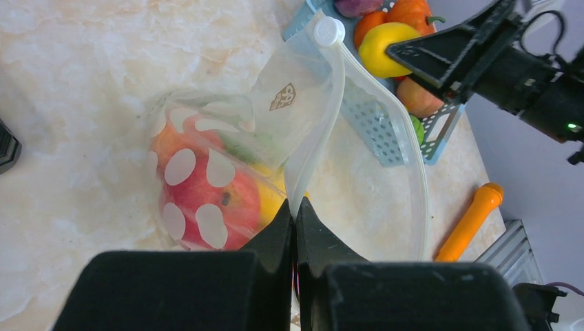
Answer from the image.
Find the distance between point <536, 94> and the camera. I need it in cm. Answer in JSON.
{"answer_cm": 29.8}
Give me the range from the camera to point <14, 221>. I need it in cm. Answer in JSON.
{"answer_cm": 25.2}
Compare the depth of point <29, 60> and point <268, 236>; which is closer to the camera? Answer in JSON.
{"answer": "point <268, 236>"}
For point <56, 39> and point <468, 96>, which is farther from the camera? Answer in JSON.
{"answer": "point <468, 96>"}
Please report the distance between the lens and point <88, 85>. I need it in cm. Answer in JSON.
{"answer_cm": 29.9}
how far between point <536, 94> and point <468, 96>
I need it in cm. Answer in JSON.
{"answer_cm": 6.2}
